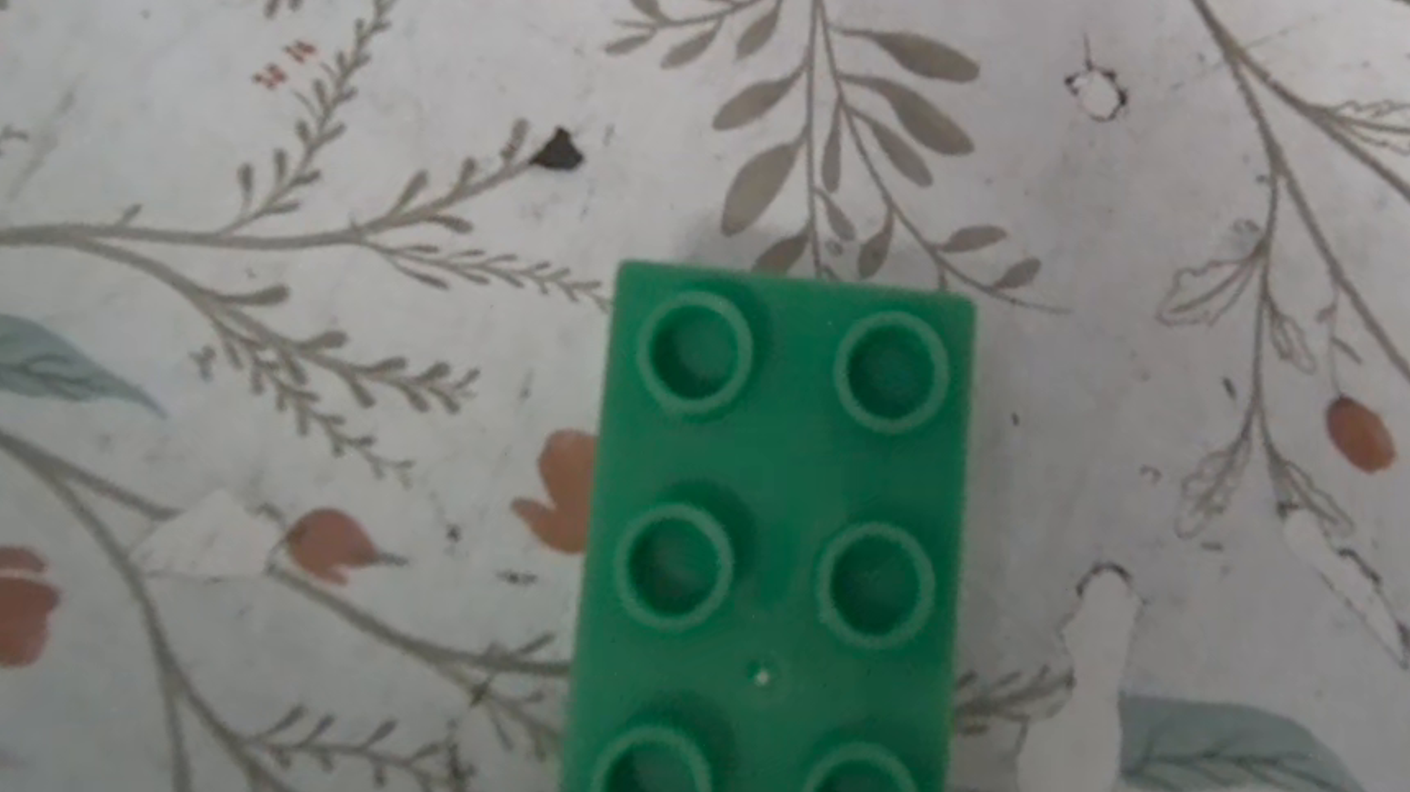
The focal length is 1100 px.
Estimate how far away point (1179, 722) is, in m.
0.107
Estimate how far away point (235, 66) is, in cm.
11.2
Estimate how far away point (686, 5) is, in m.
0.115
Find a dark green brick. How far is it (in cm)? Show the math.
Position in the image: (764, 694)
Edge pixels: (571, 686), (953, 716)
Apparent span = √((953 - 571)² + (716 - 686)²) = 383 px
Actual span ≈ 2.9 cm
Distance from the camera = focal length · actual span / apparent span = 1100 · 2.9 / 383 = 8.3 cm
